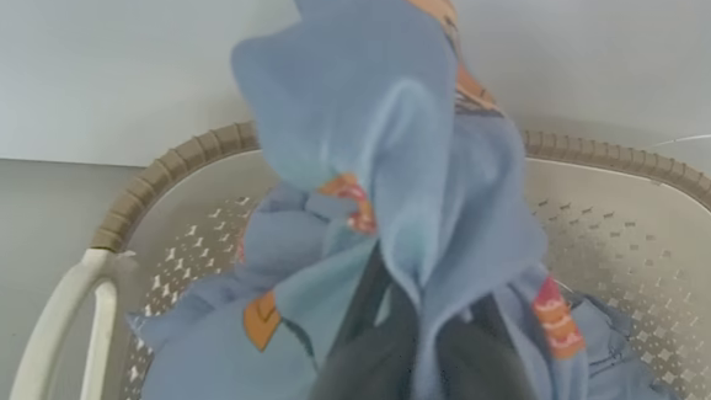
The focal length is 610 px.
What is the depth value of the spot at <557, 188>?
A) 0.57 meters
B) 0.29 meters
B
What is the distance between the camera and the spot at <543, 150>?
A) 0.43 meters
B) 0.26 meters
B
Need depth of the spot at <587, 255> from the camera.
A) 1.58 meters
B) 0.72 meters
C) 0.33 meters
C
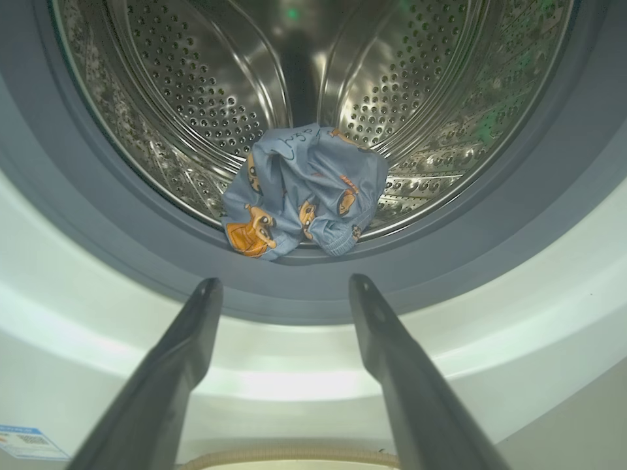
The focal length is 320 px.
What is the depth value of the spot at <281, 164>?
A) 0.13 meters
B) 0.24 meters
B
What is the distance between the camera and the spot at <335, 322>?
A) 0.24 meters
B) 0.17 meters
C) 0.35 meters
D) 0.11 meters
A
Need depth of the spot at <25, 129> from the camera.
A) 0.08 meters
B) 0.12 meters
B
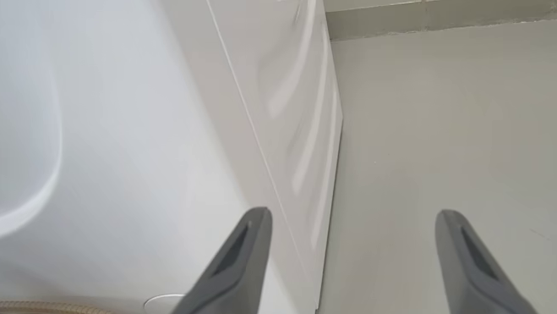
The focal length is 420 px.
What is the depth value of the spot at <553, 110>?
A) 0.32 meters
B) 2.28 meters
C) 1.18 meters
D) 0.62 meters
D
What is the distance between the camera and the spot at <89, 115>?
A) 0.41 meters
B) 0.26 meters
C) 0.17 meters
D) 0.64 meters
B
Need depth of the spot at <347, 148> from the camera.
A) 0.24 meters
B) 0.40 meters
C) 0.67 meters
D) 0.14 meters
C
